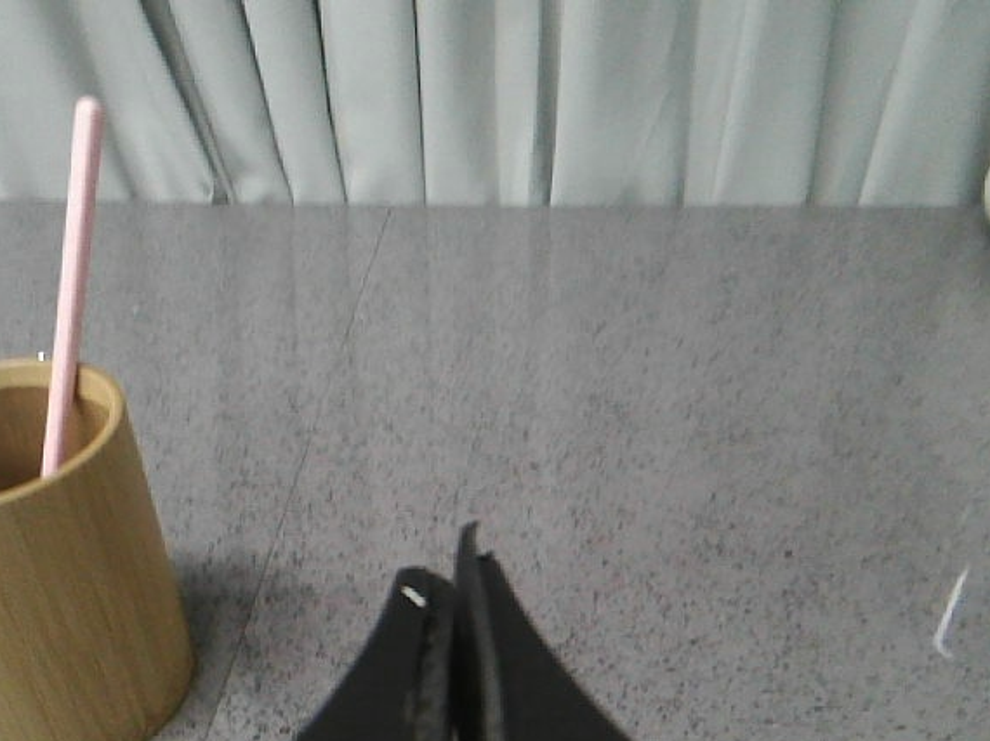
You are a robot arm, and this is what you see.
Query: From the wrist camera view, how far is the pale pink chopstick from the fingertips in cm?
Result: My estimate: 23.1 centimeters.
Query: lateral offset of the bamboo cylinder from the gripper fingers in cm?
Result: Close to 12.2 centimeters left.
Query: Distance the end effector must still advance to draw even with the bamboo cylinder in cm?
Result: 12.4 centimeters.
